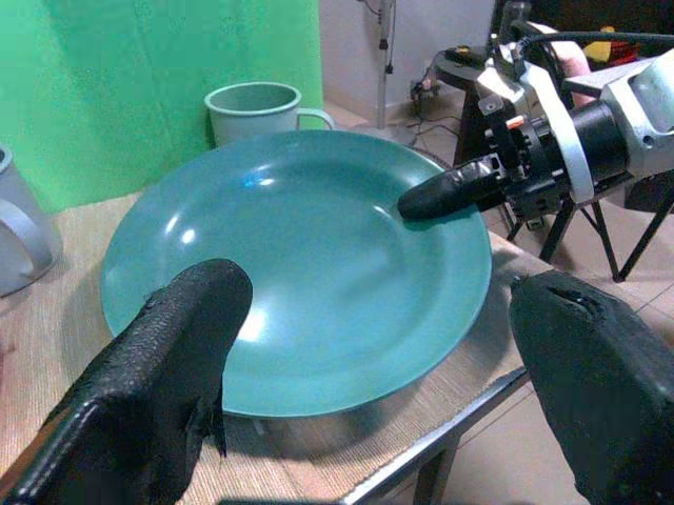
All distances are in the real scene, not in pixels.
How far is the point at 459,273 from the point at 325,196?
0.13 meters

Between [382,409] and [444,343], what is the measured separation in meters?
0.05

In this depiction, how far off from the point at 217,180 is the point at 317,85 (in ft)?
0.62

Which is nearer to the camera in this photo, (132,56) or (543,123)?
(543,123)

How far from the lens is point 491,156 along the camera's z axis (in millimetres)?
267

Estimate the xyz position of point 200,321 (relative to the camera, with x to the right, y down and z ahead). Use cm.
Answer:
(-2.4, 1.2, 7.4)

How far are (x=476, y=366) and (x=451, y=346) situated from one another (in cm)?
4.3

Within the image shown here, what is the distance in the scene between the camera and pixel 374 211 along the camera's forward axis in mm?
322

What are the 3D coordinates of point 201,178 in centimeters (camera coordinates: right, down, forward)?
(-10.7, -5.8, 33.2)

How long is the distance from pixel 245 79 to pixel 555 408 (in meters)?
0.41

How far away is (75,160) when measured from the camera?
14.33 inches

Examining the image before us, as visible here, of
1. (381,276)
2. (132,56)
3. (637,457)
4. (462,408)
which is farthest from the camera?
(132,56)

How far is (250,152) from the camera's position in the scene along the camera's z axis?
0.35 meters

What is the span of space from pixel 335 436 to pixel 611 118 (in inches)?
8.80

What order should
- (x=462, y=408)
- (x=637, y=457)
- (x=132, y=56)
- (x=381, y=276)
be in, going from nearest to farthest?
(x=637, y=457), (x=462, y=408), (x=381, y=276), (x=132, y=56)

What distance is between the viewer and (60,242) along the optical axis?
0.33 m

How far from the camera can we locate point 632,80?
226 mm

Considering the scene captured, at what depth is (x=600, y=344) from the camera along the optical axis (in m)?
0.07

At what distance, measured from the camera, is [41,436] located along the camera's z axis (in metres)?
0.05

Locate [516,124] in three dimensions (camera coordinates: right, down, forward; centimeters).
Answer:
(10.1, -7.4, 24.5)

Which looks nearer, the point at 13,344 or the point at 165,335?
the point at 165,335

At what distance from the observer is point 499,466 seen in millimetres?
846

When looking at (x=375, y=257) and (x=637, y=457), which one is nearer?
(x=637, y=457)
